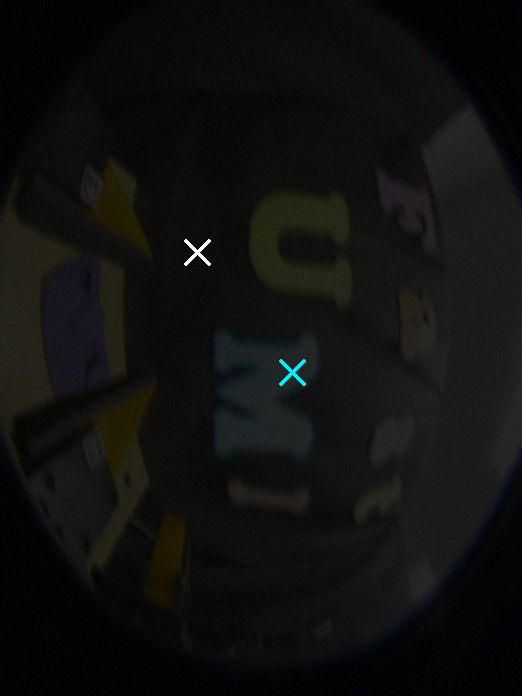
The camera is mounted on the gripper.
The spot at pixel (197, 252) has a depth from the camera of 60.5 centimetres.
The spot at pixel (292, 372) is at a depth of 66.3 centimetres.
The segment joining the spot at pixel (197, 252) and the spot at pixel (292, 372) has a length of 46.7 centimetres.
